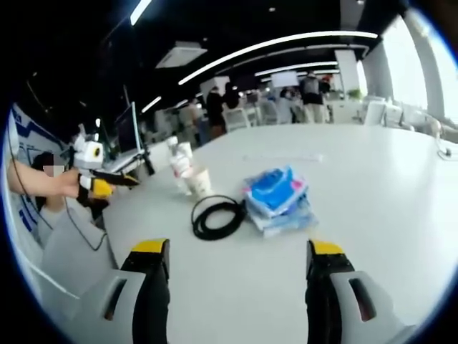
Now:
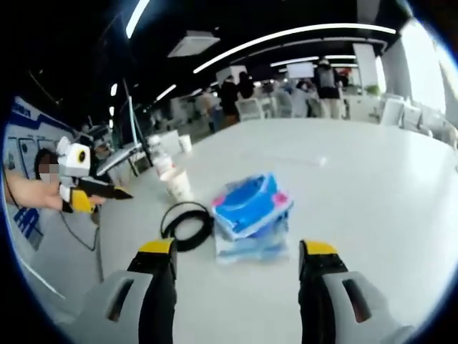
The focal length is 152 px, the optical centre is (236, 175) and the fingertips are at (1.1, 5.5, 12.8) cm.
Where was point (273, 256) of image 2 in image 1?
[306, 223]
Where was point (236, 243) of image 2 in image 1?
[273, 220]
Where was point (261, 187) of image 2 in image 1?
[283, 175]
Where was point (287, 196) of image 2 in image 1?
[302, 182]
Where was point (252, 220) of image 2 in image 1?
[279, 201]
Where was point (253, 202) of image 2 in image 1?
[278, 187]
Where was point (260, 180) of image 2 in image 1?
[277, 173]
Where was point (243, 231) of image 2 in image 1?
[277, 209]
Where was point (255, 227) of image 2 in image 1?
[285, 206]
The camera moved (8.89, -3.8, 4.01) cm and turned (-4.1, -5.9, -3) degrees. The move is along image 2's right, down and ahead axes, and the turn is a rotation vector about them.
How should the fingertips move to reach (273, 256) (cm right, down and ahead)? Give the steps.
In image 1: (306, 223)
Lens distortion: too large to triangulate
Depth ≈ 18.2 cm
Right of the camera ≈ 4.9 cm
Down from the camera ≈ 11.0 cm
From the fingertips = (right, down, depth) − fingertips = (4.9, 11.0, 18.2) − (1.1, 5.5, 12.8) = (3.8, 5.5, 5.4) cm
Would the fingertips close on that exact spot? no
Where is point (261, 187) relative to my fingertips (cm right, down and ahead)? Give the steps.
In image 1: (283, 175)
Lens distortion: small
With the camera's turn undone = (283, 175) rotated by (4.1, 5.9, 3) degrees = (301, 167)
Disparity in x = 301 − 261 = 40 px
Pixels from centre = 301 − 236 = 65 px
Depth = (focal length × move right − pixels from centre × move ahead) ÷ disparity = (152 × 8.89 − 65 × 4.01) ÷ 40 = (1351.28 − 260.65) ÷ 40 = 1090.63 ÷ 40 = 27.3 cm
Right of the camera = (x − centre x) × depth ÷ focal length = (261 − 236) × 27.3 ÷ 152 = 4.5 cm
Down from the camera = (y − centre y) × depth ÷ focal length = (187 − 175) × 27.3 ÷ 152 = 2.2 cm
From the fingertips = (right, down, depth) − fingertips = (4.5, 2.2, 27.3) − (1.1, 5.5, 12.8) = (3.4, -3.3, 14.5) cm
Would the fingertips close on that exact spot? no
